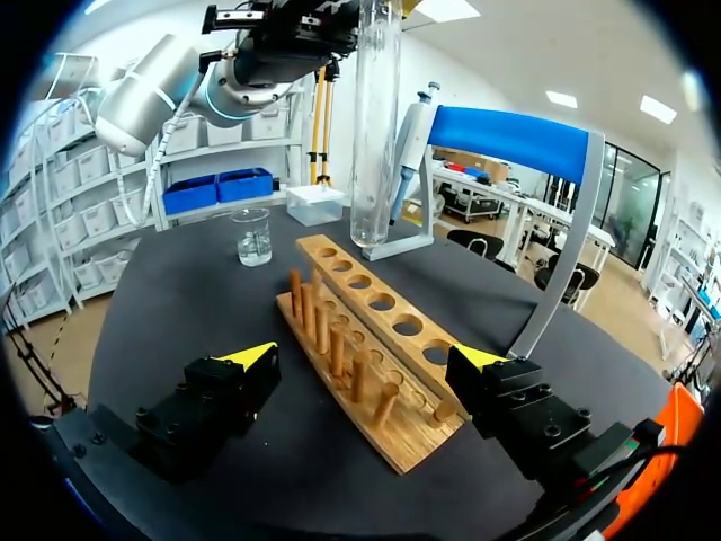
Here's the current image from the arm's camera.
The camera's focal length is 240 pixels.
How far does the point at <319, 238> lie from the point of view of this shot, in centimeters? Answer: Depth: 26.9cm.
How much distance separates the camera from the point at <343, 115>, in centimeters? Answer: 218.9cm.
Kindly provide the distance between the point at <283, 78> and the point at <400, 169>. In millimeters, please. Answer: Around 225mm, point to point.
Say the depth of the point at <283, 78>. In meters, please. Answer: Looks like 0.161m.
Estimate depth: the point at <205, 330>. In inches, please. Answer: I'd say 9.1in.
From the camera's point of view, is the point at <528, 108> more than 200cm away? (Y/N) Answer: Y
